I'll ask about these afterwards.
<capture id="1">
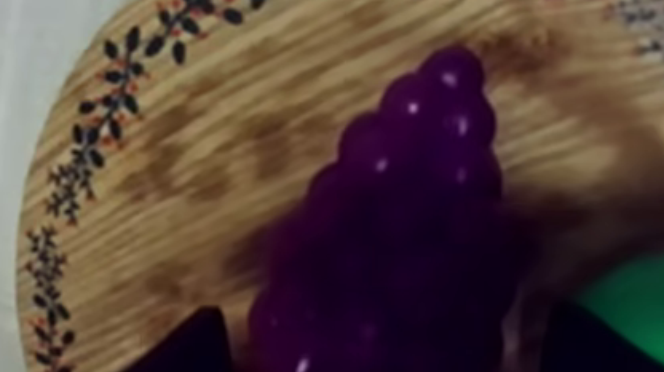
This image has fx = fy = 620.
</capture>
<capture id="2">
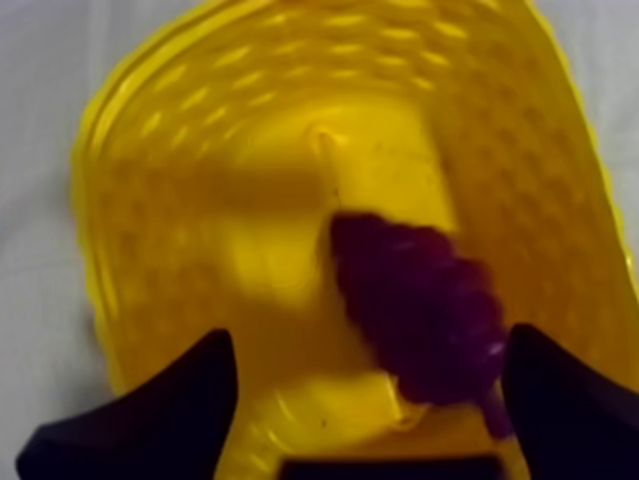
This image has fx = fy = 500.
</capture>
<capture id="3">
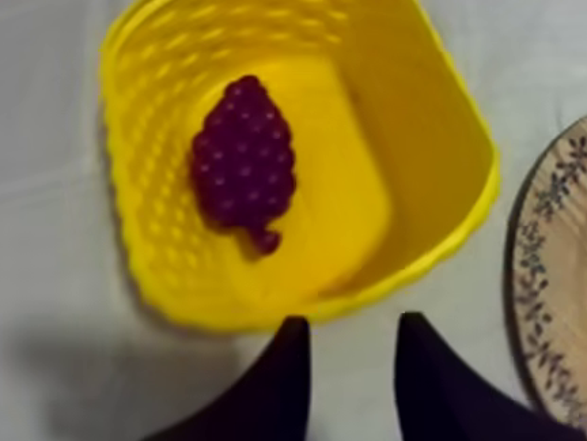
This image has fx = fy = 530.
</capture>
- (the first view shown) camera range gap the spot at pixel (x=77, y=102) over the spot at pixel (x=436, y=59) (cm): 6
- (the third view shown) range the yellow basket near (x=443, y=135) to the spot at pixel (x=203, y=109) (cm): 19
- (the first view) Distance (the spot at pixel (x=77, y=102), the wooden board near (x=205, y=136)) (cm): 6
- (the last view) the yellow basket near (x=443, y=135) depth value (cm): 29
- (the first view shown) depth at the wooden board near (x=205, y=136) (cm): 21
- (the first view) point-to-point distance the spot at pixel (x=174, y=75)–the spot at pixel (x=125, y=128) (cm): 3
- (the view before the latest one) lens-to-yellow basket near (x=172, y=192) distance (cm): 24
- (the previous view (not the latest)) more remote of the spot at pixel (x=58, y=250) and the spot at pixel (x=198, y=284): spot at pixel (x=58, y=250)
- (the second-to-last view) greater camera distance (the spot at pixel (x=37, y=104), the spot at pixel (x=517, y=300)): spot at pixel (x=37, y=104)
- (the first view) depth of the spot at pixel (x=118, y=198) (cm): 23
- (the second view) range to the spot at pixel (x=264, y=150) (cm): 28
